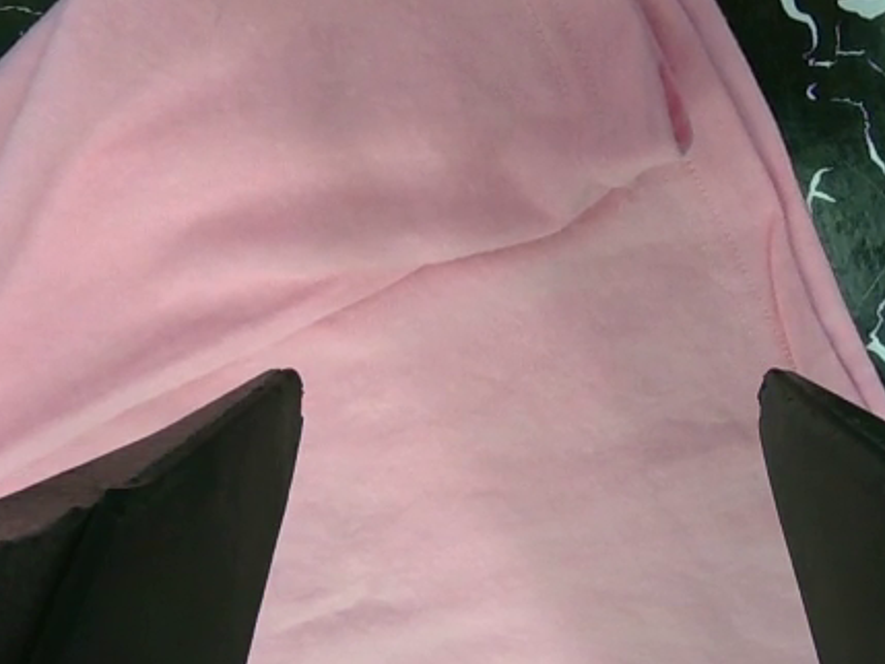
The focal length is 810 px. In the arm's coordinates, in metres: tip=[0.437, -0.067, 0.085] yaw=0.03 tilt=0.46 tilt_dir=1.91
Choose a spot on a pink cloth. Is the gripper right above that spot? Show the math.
Pink cloth: at (359, 91)
Going straight down, the gripper lands at: (570, 241)
Error right in the picture ~ -0.052 m
Error up in the picture ~ 0.041 m
Picture right, in the arm's axes = (cos(yaw), sin(yaw)) = (cos(0.03), sin(0.03)) = (1.000, 0.030)
Picture up, in the arm's axes = (-sin(yaw), cos(yaw)) = (-0.030, 1.000)
Move = error right * picture right + error up * picture up = -0.052 * (1.000, 0.030) + 0.041 * (-0.030, 1.000) = (-0.053, 0.039) m
Goal = tip + move = (0.437, -0.067) + (-0.053, 0.039) = (0.384, -0.028) m
Length of the move = sqrt((-0.053)**2 + 0.039**2) = 0.066 m
Lined up (within 0.02 m)? 0.066 >= 0.02, so no
